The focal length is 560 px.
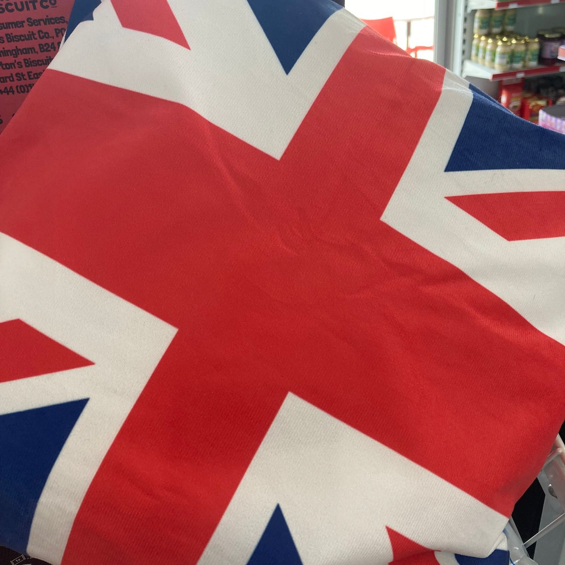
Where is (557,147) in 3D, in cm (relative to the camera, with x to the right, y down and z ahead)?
(35, -17, 72)

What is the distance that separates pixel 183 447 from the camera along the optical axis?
0.56 metres

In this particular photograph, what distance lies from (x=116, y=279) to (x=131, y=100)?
0.25 m

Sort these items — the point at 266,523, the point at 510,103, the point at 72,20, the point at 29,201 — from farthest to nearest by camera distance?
1. the point at 510,103
2. the point at 72,20
3. the point at 29,201
4. the point at 266,523

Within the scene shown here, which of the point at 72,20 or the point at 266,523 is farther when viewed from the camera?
the point at 72,20

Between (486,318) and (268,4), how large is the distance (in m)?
0.50

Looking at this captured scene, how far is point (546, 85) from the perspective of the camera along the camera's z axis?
8.61ft

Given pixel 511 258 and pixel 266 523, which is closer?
pixel 266 523

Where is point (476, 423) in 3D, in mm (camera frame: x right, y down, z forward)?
(207, 151, 603)

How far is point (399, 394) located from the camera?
1.94 feet

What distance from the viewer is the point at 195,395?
57 centimetres

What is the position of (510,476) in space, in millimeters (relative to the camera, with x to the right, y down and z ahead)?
(244, 208, 603)

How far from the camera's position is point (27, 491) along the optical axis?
0.53m

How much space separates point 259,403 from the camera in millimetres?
574

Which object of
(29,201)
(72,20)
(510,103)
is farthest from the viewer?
(510,103)

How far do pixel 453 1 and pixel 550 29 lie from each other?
48 centimetres

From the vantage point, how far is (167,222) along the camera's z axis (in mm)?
632

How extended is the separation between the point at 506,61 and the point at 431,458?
231 centimetres

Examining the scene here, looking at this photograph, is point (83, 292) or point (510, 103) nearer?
point (83, 292)

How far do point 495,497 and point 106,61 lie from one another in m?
0.69

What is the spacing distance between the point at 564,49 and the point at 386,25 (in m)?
1.37

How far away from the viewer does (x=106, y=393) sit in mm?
567

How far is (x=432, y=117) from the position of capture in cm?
71
